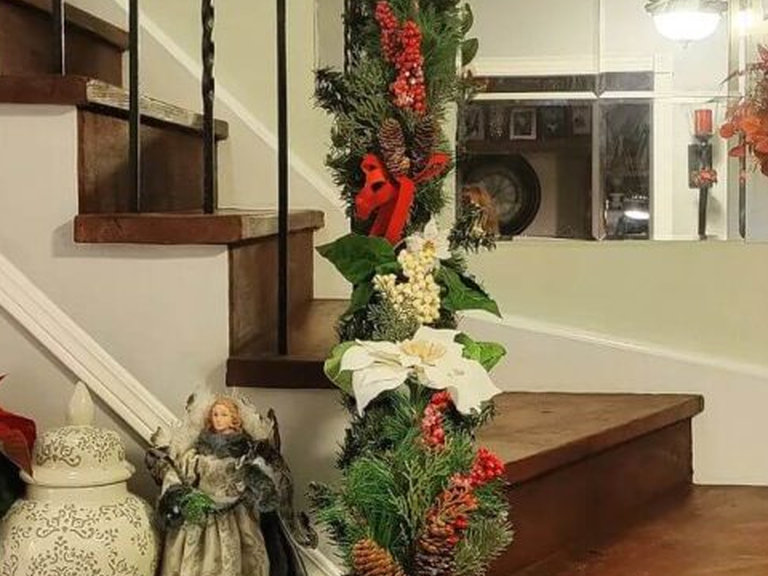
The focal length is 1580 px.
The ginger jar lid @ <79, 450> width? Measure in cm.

approx. 11.7 centimeters

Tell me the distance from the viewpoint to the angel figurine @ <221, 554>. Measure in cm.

approx. 176.4 centimeters

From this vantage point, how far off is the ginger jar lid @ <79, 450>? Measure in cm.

approx. 177.8 centimeters

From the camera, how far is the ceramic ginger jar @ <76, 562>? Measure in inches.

approx. 68.3 inches

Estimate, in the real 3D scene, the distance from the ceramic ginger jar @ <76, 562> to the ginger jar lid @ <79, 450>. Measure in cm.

approx. 12.4 centimeters

